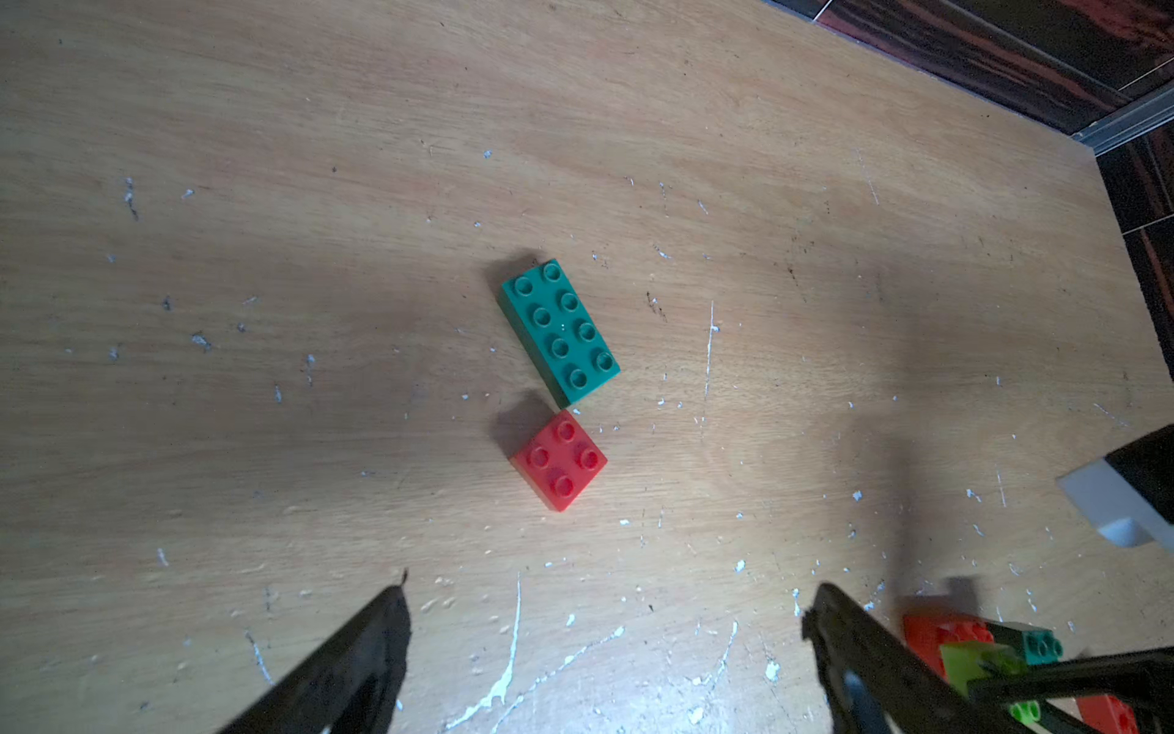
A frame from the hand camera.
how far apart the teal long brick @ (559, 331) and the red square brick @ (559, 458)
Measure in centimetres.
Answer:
5.8 centimetres.
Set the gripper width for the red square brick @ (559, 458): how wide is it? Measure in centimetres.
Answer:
3.3 centimetres.
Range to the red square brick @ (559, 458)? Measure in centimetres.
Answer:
19.0 centimetres.
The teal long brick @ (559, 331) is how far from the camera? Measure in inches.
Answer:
8.0 inches.
